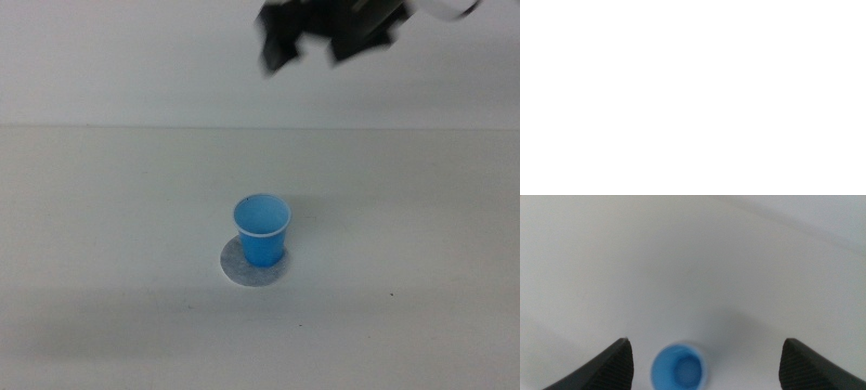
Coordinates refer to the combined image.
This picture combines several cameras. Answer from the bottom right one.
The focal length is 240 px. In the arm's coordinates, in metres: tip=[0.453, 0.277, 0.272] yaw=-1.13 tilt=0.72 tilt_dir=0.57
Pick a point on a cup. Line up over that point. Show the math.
Cup: at (680, 368)
Going straight down, the gripper lands at: (718, 377)
Gap right in the picture ≈ -0.055 m
Gap up in the picture ≈ 0.013 m
Picture right, in the arm's axes = (cos(yaw), sin(yaw)) = (cos(-1.13), sin(-1.13)) = (0.427, -0.904)
Picture up, in the arm's axes = (-sin(yaw), cos(yaw)) = (0.904, 0.427)
Move = gap right × picture right + gap up × picture up = -0.055 × (0.427, -0.904) + 0.013 × (0.904, 0.427) = (-0.012, 0.055) m
Goal = tip + move = (0.453, 0.277) + (-0.012, 0.055) = (0.441, 0.332) m
Distance to move = √((-0.012)² + 0.055²) = 0.056 m
Already lined up (within 0.02 m)? 0.056 ≥ 0.02, so no
